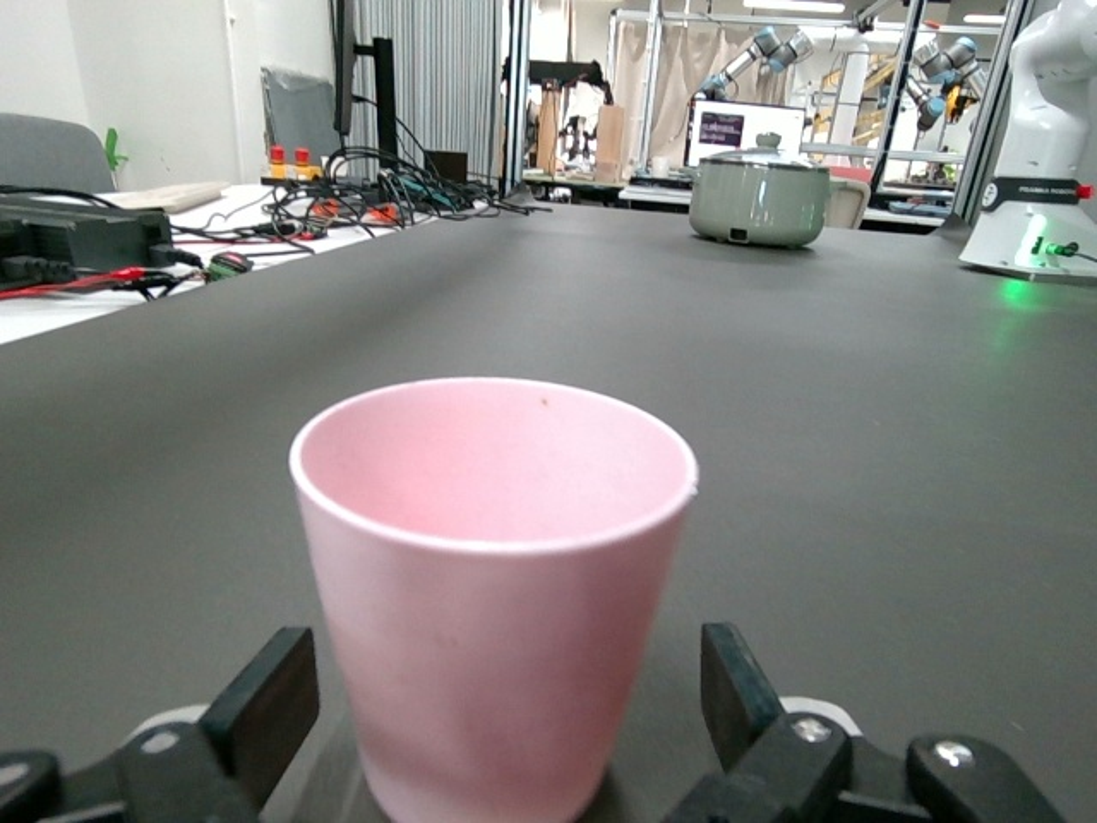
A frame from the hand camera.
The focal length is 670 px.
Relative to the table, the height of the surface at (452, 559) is 7.9 cm.
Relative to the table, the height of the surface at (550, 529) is 4.9 cm.
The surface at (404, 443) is 7.1 cm above the table.
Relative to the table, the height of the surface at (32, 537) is 0.0 cm.
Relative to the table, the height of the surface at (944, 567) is 0.0 cm.
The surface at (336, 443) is 7.7 cm above the table.
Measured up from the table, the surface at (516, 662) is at 5.9 cm.
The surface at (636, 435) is 7.8 cm above the table.
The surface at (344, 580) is 6.8 cm above the table.
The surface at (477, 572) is 7.7 cm above the table.
